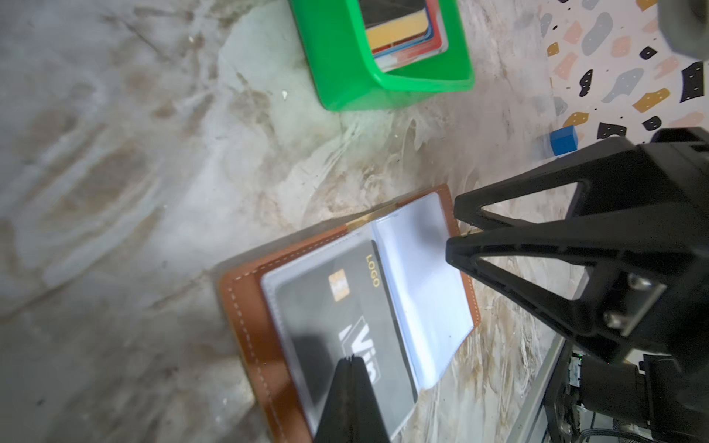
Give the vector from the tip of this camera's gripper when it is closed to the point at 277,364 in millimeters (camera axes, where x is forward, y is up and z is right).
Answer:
(-3, 4, -27)

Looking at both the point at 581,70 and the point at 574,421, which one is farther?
the point at 581,70

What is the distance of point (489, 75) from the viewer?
0.277 metres

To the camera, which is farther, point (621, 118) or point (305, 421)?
point (621, 118)

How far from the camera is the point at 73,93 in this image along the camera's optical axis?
7.0cm

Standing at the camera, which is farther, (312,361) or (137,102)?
(312,361)

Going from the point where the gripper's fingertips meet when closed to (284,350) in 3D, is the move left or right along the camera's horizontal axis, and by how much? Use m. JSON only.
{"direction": "left", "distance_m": 0.025}

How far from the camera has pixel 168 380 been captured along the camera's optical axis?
0.077 m

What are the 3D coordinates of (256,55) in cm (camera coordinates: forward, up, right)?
(10.6, 7.0, -4.0)

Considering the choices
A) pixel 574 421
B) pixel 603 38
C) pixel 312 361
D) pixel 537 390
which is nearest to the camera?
pixel 312 361

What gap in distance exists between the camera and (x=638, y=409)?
278 millimetres

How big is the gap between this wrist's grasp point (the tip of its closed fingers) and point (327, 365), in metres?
0.013

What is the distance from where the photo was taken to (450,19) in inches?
5.61

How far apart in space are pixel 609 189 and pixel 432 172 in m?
0.092

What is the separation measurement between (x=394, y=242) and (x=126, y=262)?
0.368ft

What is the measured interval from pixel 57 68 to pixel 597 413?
1.829 ft

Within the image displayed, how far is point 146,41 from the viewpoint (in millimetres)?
82

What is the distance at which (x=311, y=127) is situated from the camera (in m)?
0.120

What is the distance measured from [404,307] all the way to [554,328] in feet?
0.228

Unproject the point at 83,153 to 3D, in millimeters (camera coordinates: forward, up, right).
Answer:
(70, 20, -75)

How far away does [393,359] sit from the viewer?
127mm

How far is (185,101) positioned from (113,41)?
0.072 feet

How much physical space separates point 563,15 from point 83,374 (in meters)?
0.799

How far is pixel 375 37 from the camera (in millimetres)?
116

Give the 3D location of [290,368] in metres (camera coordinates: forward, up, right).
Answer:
(0.095, -0.049, -0.023)

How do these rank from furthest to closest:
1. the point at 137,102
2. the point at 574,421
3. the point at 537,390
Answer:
the point at 574,421 → the point at 537,390 → the point at 137,102

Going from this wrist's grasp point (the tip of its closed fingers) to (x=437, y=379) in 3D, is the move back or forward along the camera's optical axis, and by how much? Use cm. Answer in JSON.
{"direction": "forward", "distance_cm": 5.4}
